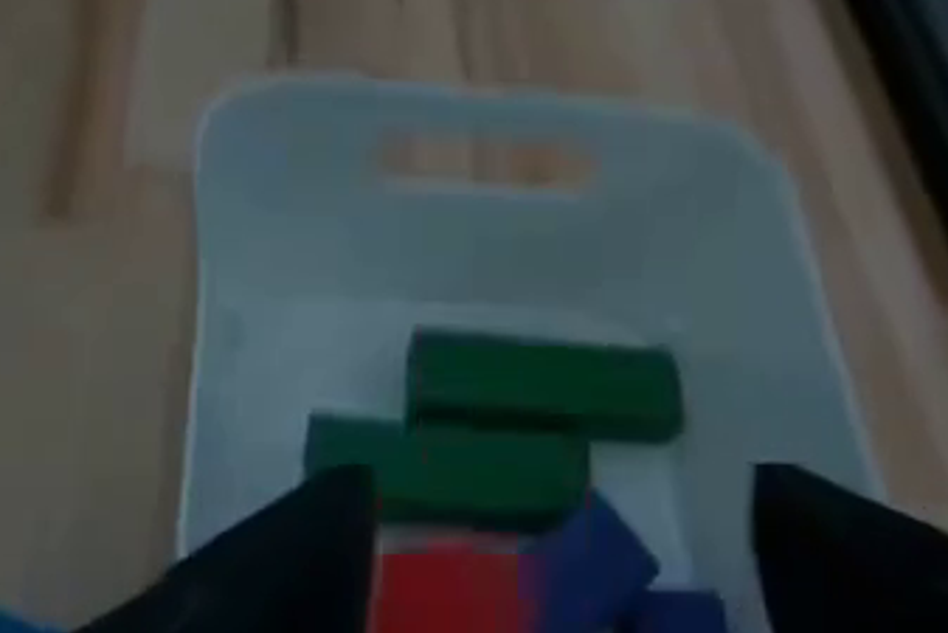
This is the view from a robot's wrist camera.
Prompt: How far is the green bars from the fingertips along the camera's axes (x right, y down, z forward)? Express x, y, z in centimetres as the signed offset from the fingertips to it.
Response: (0.3, -0.1, 13.7)

